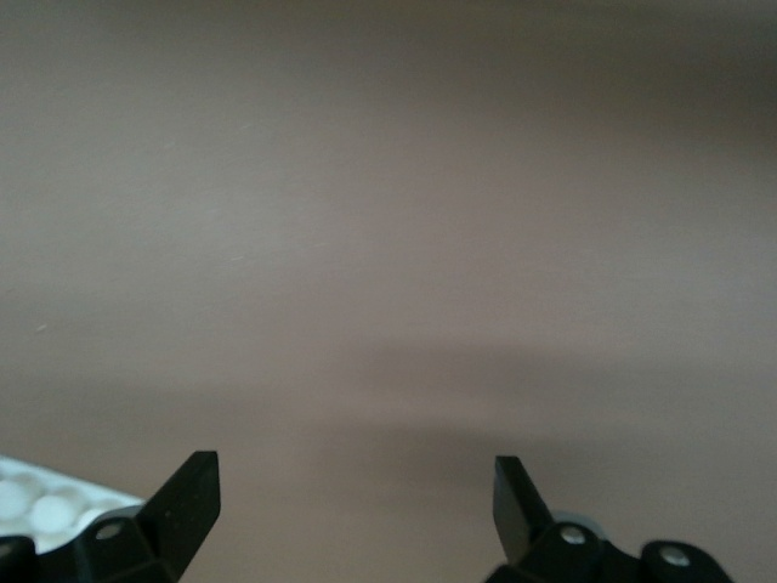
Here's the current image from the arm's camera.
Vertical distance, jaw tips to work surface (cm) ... 17
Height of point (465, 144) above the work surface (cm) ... 0
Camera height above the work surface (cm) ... 34
